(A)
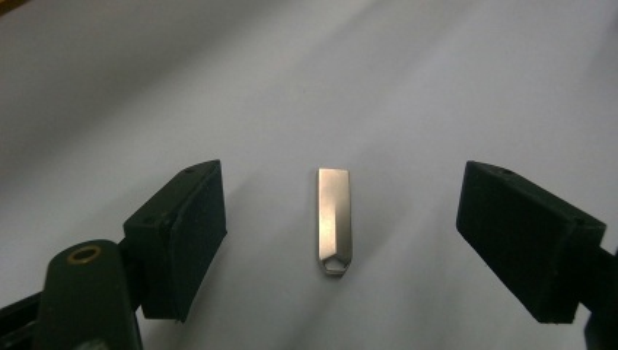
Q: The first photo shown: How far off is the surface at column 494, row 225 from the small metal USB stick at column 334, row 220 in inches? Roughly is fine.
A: 2
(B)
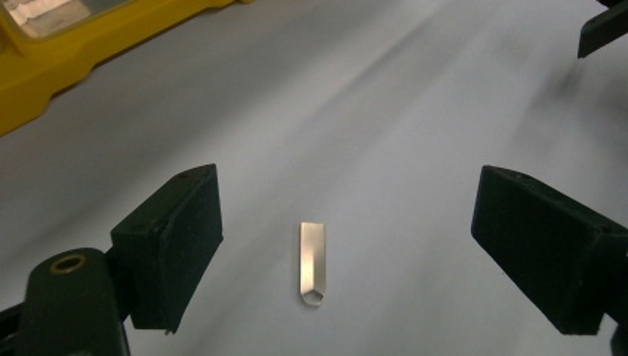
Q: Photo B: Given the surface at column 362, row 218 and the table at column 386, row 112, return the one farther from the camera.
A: table at column 386, row 112
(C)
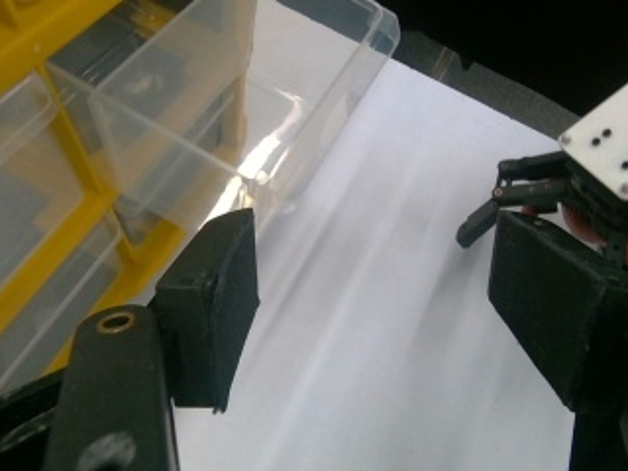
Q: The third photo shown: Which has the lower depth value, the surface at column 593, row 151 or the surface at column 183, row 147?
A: surface at column 183, row 147
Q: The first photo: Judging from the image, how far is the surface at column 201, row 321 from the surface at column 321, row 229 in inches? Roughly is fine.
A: 2
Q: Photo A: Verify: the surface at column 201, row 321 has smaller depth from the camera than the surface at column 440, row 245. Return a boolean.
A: True
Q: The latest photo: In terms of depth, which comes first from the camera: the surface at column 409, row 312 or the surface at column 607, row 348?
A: surface at column 607, row 348
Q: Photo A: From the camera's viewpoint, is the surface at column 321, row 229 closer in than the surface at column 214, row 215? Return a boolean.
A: False
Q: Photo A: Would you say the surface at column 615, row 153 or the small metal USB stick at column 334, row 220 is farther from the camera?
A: surface at column 615, row 153
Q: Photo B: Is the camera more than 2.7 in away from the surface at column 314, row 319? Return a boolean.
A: True
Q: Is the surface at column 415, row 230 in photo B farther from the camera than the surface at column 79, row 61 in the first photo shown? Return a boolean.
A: True
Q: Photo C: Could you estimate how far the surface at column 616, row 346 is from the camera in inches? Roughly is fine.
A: 3
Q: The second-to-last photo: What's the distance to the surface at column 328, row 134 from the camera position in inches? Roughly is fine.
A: 8
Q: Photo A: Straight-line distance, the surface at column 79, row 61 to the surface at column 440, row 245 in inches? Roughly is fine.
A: 6
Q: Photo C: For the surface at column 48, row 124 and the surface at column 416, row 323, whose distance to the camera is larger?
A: surface at column 416, row 323
